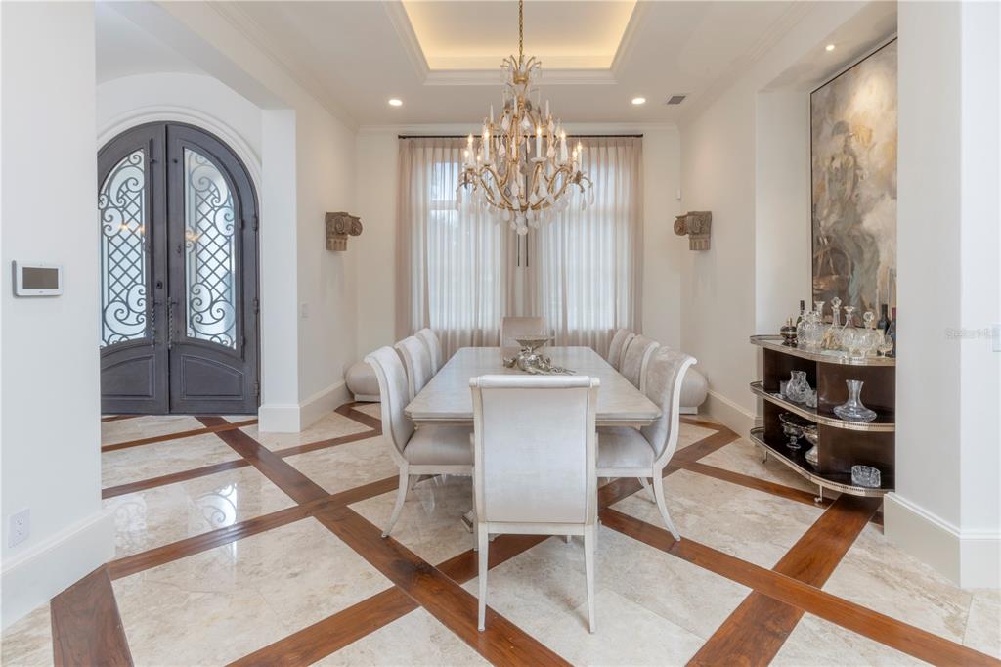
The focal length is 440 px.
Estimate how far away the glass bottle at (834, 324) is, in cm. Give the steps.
Edge pixels: (835, 297), (833, 350)
Actual span ≈ 35.0 cm
Span in pixels = √((835 - 833)² + (350 - 297)²) = 53 px
Distance from the camera = focal length × actual span / span in pixels = 440 × 35.0 / 53 = 290.6 cm
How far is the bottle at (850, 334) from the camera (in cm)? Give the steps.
Edge pixels: (848, 306), (850, 357)
Actual span ≈ 32.2 cm
Span in pixels = √((850 - 848)² + (357 - 306)²) = 51 px
Distance from the camera = focal length × actual span / span in pixels = 440 × 32.2 / 51 = 277.8 cm
